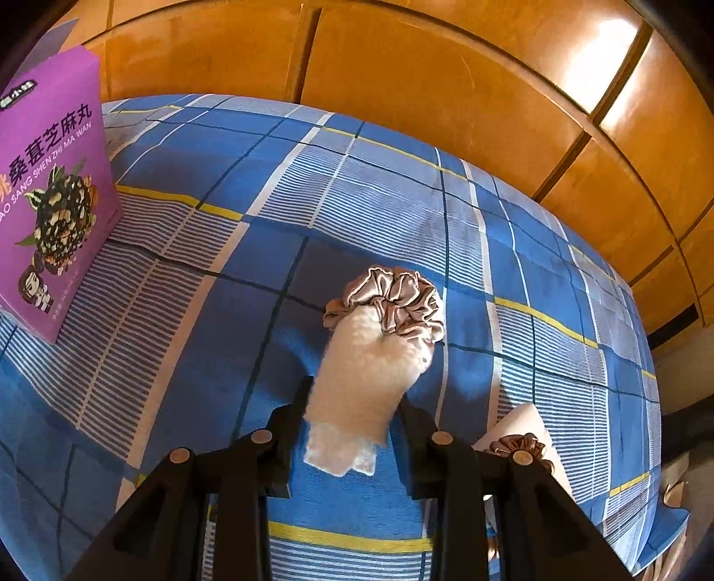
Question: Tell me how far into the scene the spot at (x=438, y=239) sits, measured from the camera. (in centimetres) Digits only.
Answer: 19.3

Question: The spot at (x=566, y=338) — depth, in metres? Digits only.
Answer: 0.188

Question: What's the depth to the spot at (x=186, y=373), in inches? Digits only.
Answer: 4.2

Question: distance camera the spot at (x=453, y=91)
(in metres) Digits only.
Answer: 0.238

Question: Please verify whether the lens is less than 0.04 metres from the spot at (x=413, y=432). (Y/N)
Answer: N

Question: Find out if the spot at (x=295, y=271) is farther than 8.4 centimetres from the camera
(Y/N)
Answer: Y

